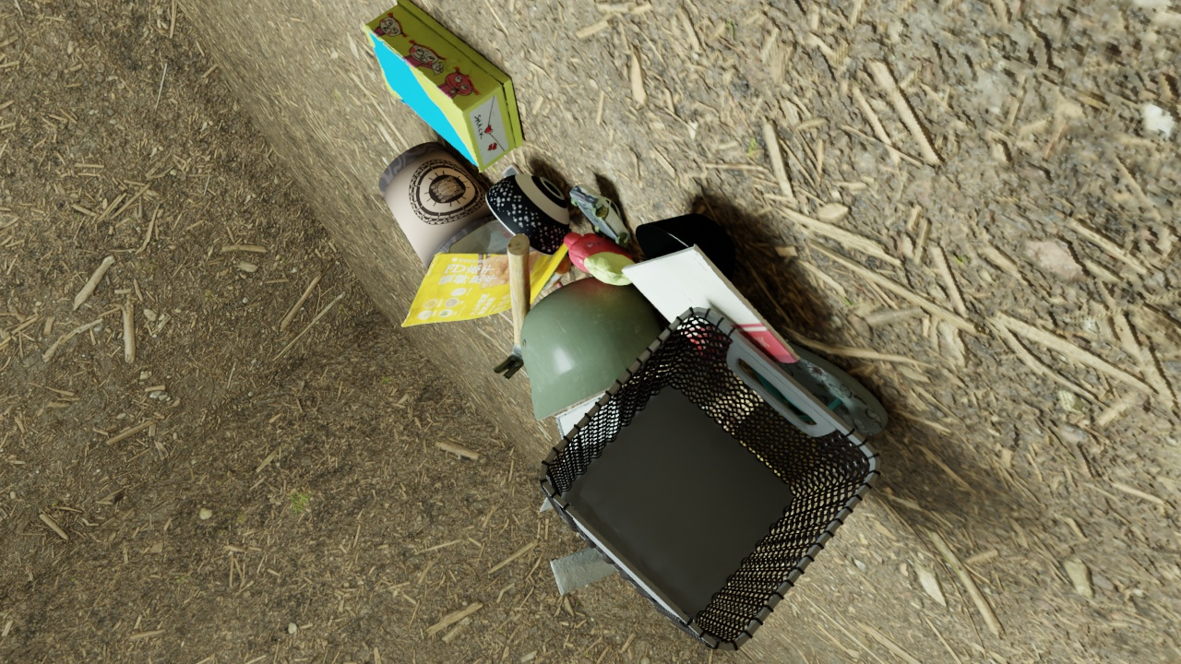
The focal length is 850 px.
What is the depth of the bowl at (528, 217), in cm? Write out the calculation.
Opposite edges: (489, 188), (563, 242)
Real size ≈ 12.1 cm
Apparent size = √((563 − 489)² + (242 − 188)²) = 92 px
Depth = focal length × real size ÷ apparent size = 850 × 12.1 ÷ 92 = 111.8 cm
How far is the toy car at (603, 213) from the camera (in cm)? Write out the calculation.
Opposite edges: (577, 185), (628, 246)
Real size ≈ 9.6 cm
Apparent size = √((628 − 577)² + (246 − 185)²) = 80 px
Depth = focal length × real size ÷ apparent size = 850 × 9.6 ÷ 80 = 102.0 cm
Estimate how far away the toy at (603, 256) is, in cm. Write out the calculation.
Opposite edges: (563, 242), (631, 281)
Real size ≈ 9.9 cm
Apparent size = √((631 − 563)² + (281 − 242)²) = 78 px
Depth = focal length × real size ÷ apparent size = 850 × 9.9 ÷ 78 = 107.9 cm
